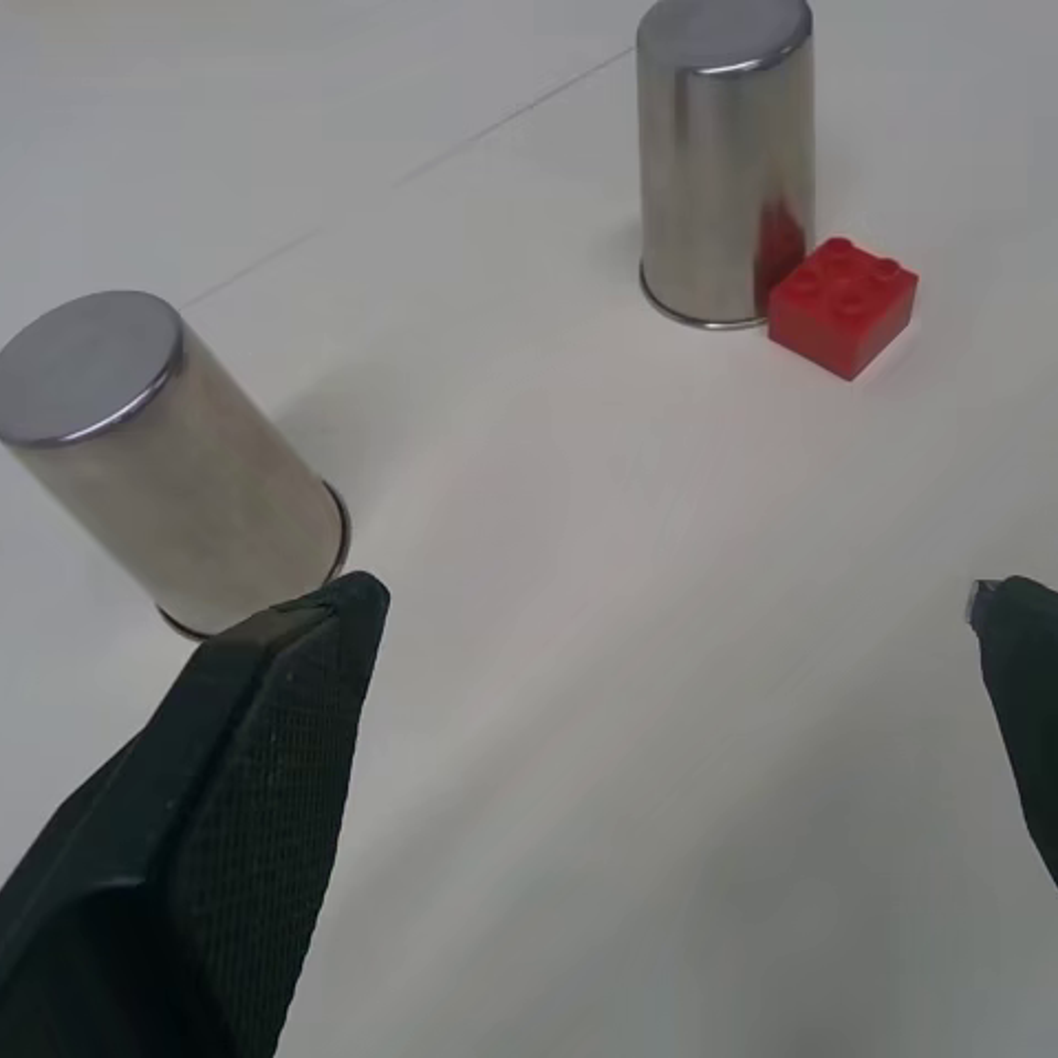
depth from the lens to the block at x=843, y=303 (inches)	9.7
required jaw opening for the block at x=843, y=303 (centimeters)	3.6
